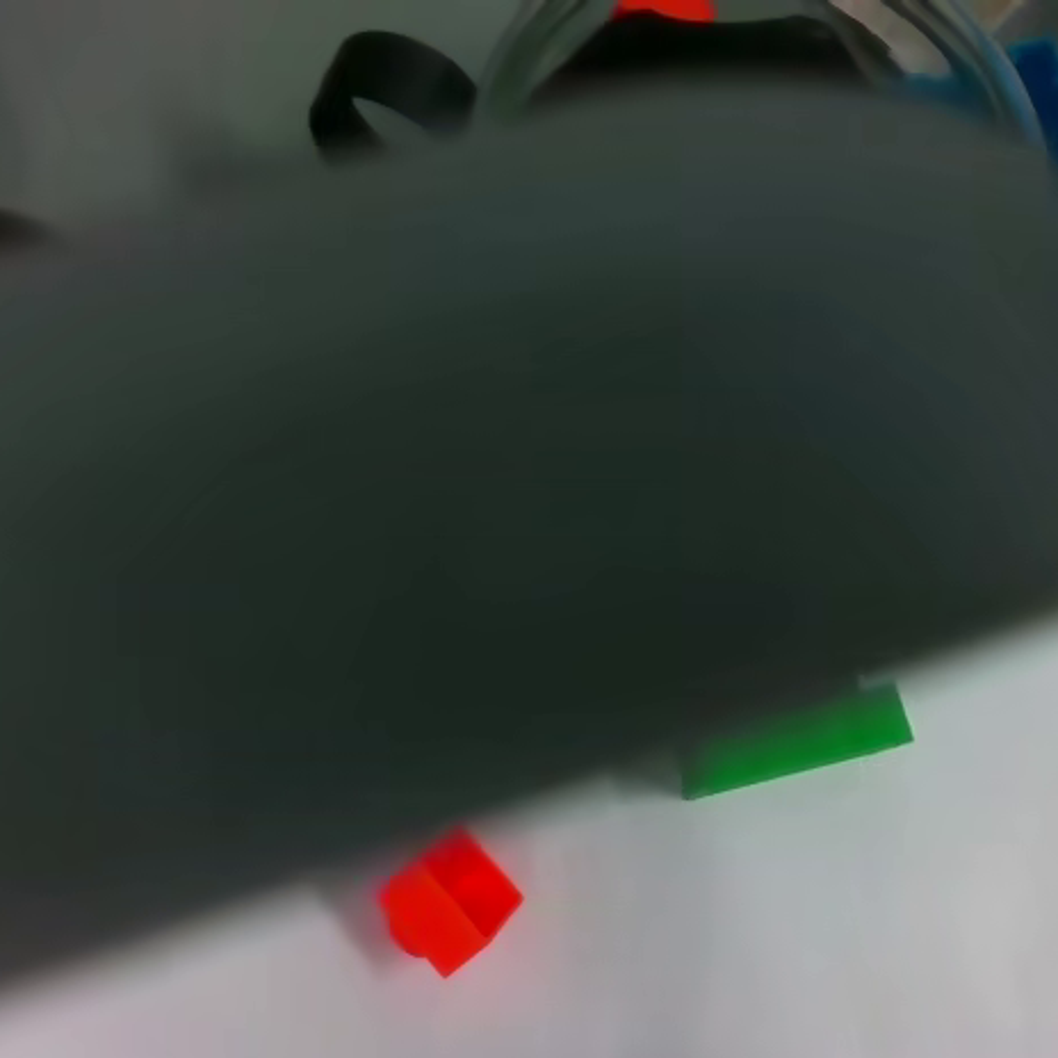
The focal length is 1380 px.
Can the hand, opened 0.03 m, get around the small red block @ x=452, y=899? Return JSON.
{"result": true}
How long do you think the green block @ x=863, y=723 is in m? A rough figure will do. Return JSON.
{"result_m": 0.03}
